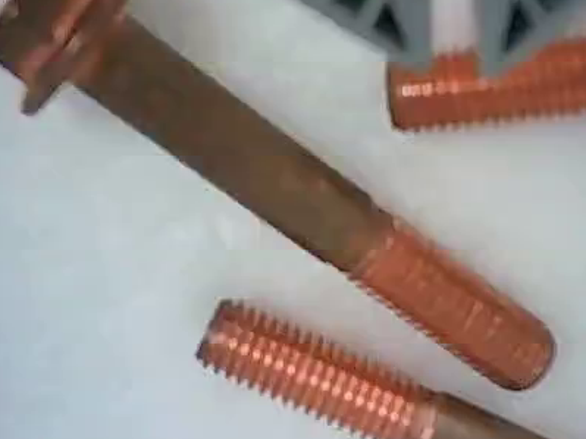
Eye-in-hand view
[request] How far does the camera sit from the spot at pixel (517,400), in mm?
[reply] I'd estimate 184 mm.
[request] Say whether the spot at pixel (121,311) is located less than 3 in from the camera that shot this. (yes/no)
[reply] no
